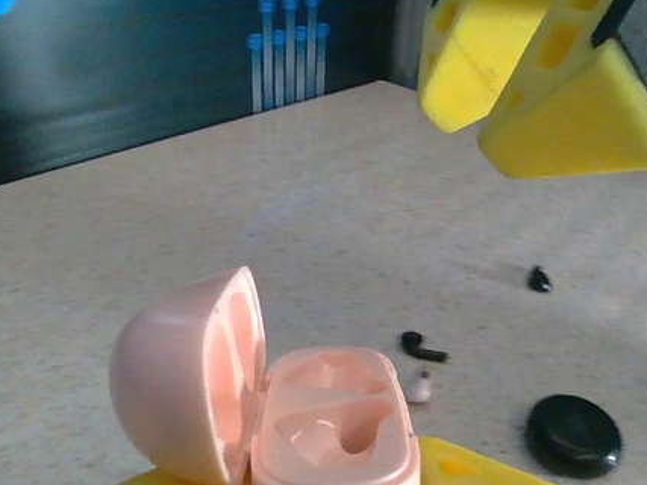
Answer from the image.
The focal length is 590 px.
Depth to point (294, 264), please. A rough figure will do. 0.46 meters
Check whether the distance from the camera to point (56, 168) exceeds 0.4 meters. yes
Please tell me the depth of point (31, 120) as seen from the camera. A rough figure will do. 0.54 meters
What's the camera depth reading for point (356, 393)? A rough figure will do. 0.08 meters
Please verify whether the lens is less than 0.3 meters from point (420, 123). no
